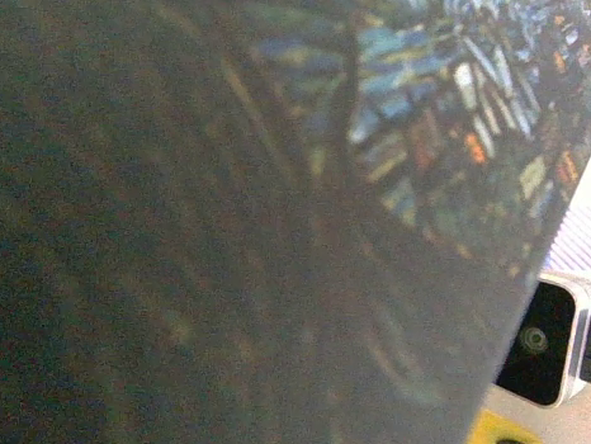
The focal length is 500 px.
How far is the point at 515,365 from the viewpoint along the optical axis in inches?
6.75

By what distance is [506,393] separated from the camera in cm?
17.7

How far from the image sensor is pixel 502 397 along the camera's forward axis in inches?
7.04

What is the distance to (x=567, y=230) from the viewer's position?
0.67 metres

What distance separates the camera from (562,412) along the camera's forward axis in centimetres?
16.9

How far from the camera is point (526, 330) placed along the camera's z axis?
169 millimetres

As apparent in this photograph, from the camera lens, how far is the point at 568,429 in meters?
0.17

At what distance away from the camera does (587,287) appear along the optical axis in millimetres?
164
